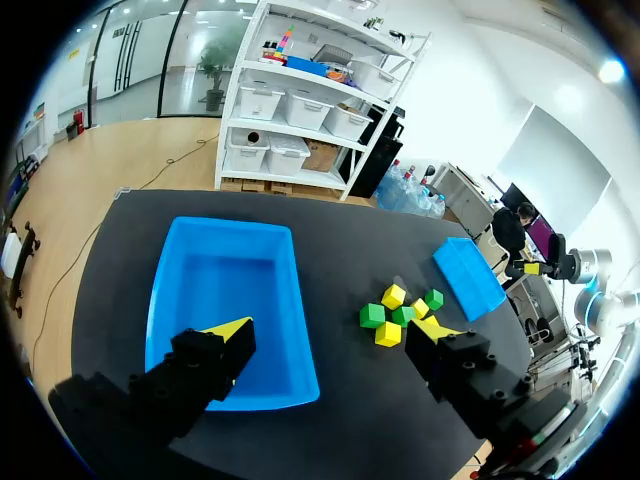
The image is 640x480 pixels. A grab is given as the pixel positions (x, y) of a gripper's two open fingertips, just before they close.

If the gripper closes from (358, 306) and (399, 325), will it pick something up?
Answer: No

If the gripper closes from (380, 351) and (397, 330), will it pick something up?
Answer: Yes

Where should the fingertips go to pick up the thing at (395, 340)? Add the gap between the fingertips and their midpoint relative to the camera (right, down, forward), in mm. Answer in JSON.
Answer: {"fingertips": [[359, 307], [391, 350]], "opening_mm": 90, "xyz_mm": [74, 136, 313]}

